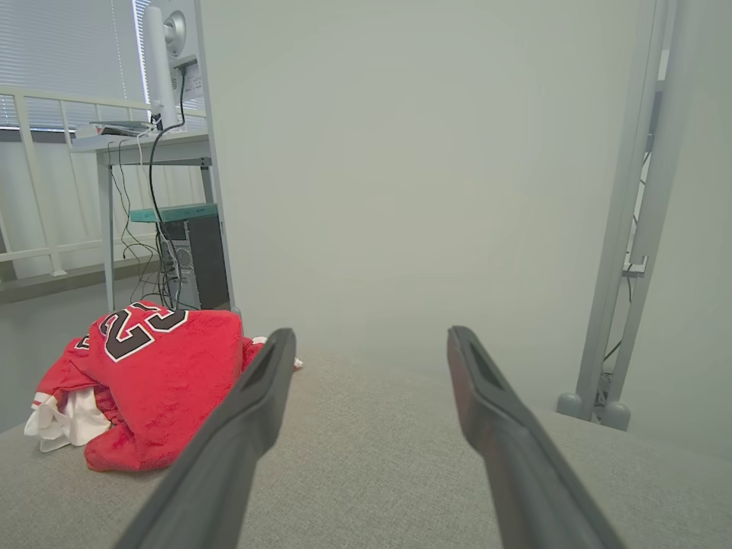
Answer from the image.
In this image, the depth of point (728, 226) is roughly 20.3 in.
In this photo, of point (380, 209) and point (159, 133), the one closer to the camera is point (380, 209).
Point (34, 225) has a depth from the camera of 91.9 in.
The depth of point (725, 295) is 20.8 in.
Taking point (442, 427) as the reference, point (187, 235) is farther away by 58.1 in.
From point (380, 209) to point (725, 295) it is 23.5 in.
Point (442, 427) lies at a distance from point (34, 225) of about 116.1 in.
